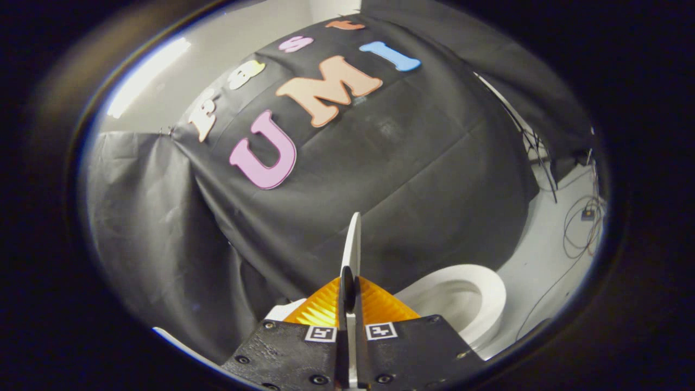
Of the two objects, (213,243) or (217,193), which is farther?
(217,193)

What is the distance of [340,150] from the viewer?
0.56m

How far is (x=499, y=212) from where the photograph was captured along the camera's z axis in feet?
1.60

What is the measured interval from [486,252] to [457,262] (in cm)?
14.3

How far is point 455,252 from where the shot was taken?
51.7 centimetres

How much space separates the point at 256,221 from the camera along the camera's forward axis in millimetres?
628

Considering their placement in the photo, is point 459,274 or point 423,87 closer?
point 459,274

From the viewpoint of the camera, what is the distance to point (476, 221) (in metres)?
0.50

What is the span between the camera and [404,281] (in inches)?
21.70

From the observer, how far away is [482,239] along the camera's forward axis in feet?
1.65

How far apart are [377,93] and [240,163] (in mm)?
642

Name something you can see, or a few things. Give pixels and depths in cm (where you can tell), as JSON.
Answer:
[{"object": "toilet lid", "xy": [352, 244]}, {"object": "toilet seat", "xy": [478, 304], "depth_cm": 24.1}, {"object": "grey floor", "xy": [537, 260]}]

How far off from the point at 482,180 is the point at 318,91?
713 mm

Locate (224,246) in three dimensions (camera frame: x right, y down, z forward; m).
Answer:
(-0.501, 0.212, 0.524)

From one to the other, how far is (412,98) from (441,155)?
0.853 ft

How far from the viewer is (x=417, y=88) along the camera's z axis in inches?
19.22

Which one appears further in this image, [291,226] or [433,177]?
[291,226]

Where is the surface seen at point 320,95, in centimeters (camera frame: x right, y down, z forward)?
(-12.2, -44.9, 54.1)
